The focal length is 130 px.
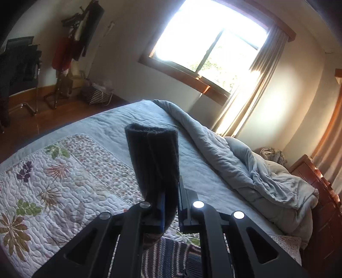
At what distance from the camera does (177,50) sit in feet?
4.945

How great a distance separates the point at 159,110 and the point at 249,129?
1.253m

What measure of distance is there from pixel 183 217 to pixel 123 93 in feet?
6.820

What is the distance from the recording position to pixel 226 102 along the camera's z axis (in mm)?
1501

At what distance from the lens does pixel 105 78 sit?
5.765ft

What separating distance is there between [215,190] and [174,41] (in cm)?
191.7

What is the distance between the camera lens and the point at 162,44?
1.490 m

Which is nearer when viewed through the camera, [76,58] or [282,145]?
[76,58]

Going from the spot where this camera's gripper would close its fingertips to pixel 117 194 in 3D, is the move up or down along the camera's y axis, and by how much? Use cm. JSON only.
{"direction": "down", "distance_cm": 12.9}

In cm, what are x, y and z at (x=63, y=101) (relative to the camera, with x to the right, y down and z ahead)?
(-153.0, -62.6, 131.2)

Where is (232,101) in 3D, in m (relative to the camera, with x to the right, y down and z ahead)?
(0.774, -0.553, 1.462)

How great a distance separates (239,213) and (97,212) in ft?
1.238

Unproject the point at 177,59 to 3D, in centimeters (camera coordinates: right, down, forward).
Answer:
(9.5, -122.1, 157.0)

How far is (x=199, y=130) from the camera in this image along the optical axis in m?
1.021

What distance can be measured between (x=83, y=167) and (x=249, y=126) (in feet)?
6.024

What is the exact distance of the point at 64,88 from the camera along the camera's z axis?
126.7cm

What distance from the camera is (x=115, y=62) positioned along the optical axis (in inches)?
64.23

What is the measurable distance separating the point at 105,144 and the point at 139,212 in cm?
56.1

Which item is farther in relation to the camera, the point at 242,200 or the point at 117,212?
the point at 242,200

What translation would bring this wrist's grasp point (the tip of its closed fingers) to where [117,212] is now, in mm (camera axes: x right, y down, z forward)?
(-163, 166, 204)

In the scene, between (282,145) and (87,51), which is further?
(282,145)

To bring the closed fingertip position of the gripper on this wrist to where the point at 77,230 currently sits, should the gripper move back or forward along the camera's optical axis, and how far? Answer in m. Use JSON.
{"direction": "forward", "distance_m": 0.089}

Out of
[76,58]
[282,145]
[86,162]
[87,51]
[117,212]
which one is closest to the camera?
[117,212]

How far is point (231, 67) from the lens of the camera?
144.9 centimetres

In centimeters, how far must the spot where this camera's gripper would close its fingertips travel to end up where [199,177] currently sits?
64.3

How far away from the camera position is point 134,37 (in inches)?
56.09

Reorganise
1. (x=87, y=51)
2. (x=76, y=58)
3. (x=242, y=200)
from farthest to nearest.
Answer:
1. (x=87, y=51)
2. (x=76, y=58)
3. (x=242, y=200)
